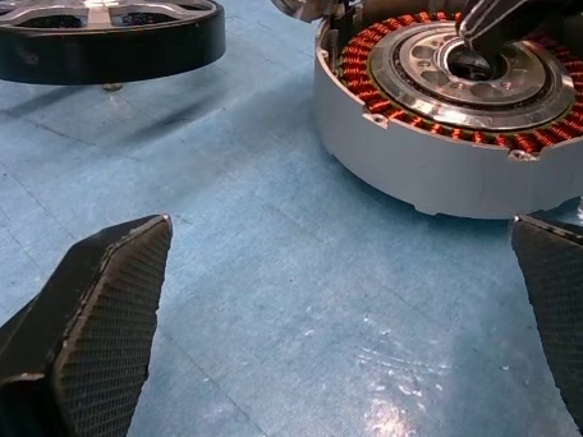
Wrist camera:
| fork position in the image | Fork not visible |
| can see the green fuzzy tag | No |
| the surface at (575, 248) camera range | 7.9 cm |
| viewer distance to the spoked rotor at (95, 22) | 14.0 cm |
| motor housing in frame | Yes |
